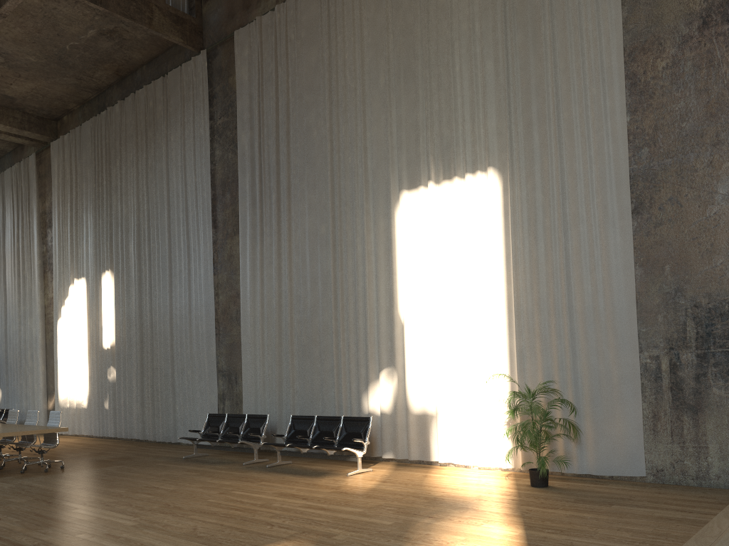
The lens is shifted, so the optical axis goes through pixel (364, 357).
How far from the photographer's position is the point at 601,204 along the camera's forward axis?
318 inches

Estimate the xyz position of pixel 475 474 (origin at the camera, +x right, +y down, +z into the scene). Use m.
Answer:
(1.59, 1.68, 8.94)

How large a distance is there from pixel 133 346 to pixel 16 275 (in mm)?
7586

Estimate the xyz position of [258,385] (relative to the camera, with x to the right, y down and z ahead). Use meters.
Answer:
(-2.12, 0.57, 12.55)

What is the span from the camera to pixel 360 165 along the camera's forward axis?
10.8m

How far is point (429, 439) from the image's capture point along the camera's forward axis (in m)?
9.80

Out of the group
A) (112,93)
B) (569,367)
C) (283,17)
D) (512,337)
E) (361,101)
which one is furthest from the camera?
(112,93)

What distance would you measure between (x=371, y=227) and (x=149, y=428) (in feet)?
26.0

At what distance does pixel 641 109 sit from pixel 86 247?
47.2 feet

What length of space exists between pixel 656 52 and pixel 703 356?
384cm

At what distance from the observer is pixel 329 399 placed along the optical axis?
11.2 m

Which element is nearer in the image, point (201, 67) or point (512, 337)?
point (512, 337)

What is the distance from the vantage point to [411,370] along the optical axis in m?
10.0

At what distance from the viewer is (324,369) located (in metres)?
11.3

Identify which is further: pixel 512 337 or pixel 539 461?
pixel 512 337

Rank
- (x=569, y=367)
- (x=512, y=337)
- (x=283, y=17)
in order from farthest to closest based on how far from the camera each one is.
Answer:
(x=283, y=17) → (x=512, y=337) → (x=569, y=367)

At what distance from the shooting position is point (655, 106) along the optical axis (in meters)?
7.82

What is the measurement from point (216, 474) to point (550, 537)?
5.83 m

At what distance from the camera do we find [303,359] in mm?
11633

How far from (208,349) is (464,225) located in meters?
6.61

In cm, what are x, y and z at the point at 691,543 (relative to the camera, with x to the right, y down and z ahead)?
(238, 136, 456)

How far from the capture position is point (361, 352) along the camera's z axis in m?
10.7

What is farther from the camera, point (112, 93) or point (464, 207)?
point (112, 93)
